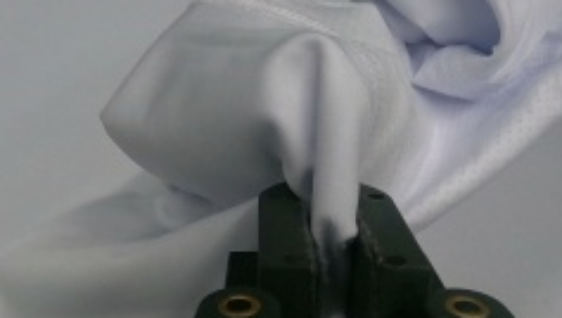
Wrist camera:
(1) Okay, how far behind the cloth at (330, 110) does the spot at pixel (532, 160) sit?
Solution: 6.1 inches.
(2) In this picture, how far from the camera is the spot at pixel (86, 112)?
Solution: 10.1 inches.
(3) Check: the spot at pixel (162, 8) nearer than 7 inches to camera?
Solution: No.
